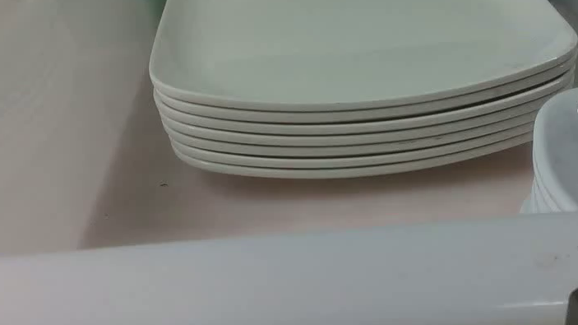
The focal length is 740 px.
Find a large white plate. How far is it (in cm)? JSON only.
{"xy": [406, 22], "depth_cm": 47.1}
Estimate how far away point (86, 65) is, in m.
0.42
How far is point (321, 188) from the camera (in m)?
0.41
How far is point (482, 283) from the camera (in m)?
0.14
